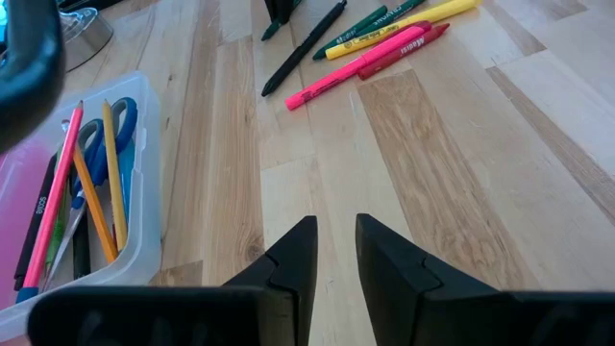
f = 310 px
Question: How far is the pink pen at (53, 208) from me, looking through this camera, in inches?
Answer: 9.4 inches

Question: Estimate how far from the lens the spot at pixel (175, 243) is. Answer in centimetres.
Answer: 21.6 centimetres

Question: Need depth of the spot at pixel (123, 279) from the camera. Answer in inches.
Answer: 7.0 inches

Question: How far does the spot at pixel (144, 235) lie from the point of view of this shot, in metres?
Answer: 0.192 metres

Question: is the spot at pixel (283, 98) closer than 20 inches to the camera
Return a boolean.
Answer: true

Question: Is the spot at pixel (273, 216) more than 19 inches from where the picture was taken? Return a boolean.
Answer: false

